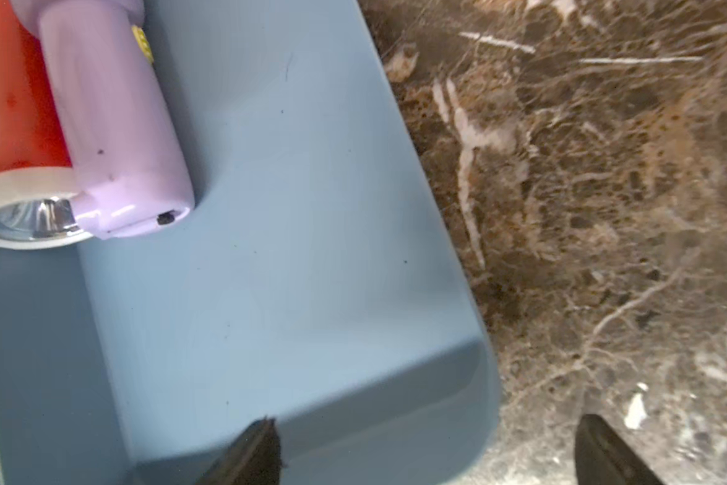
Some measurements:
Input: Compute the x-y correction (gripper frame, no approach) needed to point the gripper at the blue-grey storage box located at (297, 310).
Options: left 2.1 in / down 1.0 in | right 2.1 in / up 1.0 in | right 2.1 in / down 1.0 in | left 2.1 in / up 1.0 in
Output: left 2.1 in / down 1.0 in
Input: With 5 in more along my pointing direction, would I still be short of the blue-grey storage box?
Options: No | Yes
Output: No
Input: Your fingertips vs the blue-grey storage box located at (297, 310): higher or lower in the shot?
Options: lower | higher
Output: lower
